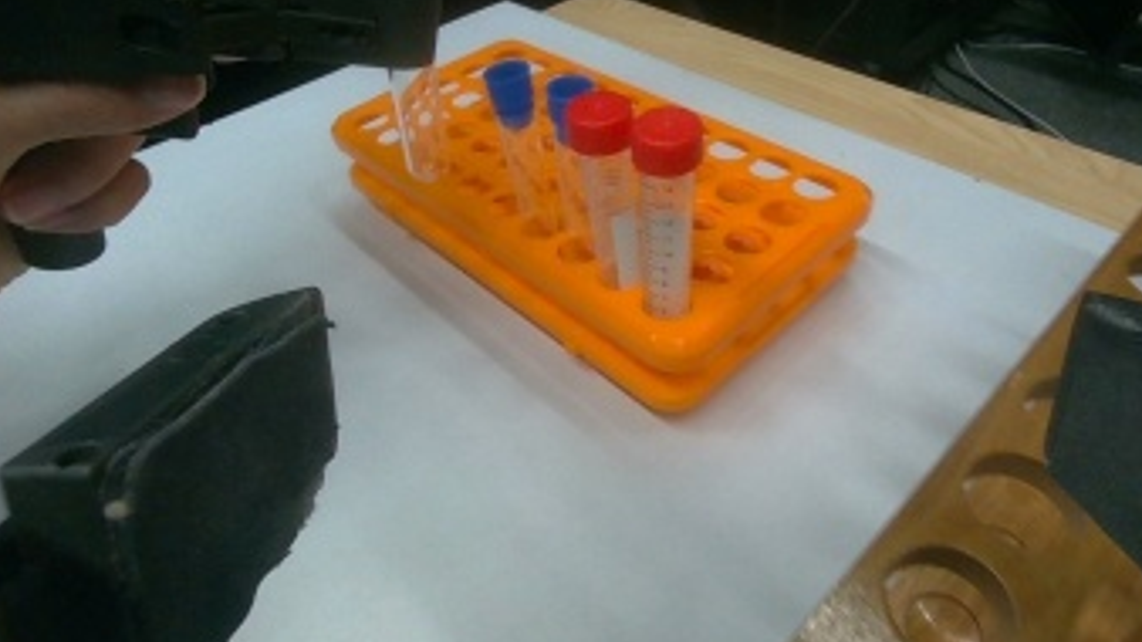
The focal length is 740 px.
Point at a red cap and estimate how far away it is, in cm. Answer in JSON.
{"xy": [667, 150], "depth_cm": 20.1}
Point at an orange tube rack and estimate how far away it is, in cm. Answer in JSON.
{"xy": [782, 207], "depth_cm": 29.5}
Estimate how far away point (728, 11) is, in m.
1.54
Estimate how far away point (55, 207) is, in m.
0.21
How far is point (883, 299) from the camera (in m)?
0.32
